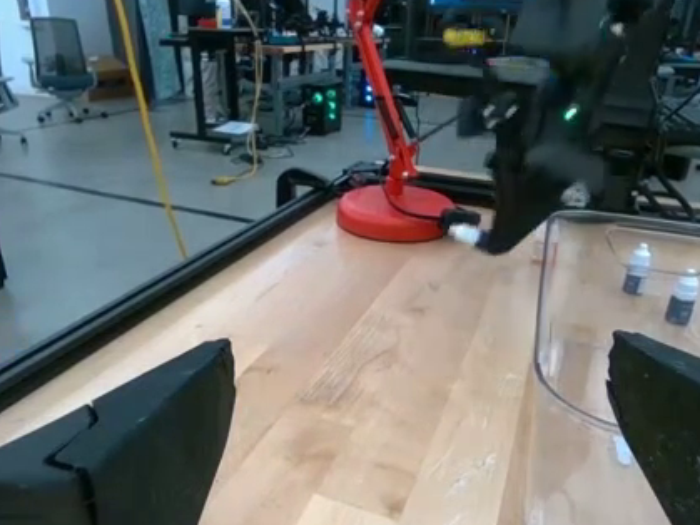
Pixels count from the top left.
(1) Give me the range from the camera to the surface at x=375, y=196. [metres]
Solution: 0.665
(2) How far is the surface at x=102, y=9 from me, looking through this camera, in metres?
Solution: 5.393
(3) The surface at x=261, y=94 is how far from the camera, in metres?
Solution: 4.344
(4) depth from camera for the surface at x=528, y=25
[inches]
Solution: 15.7
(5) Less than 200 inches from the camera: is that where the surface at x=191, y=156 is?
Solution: yes
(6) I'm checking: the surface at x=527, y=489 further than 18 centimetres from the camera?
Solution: yes
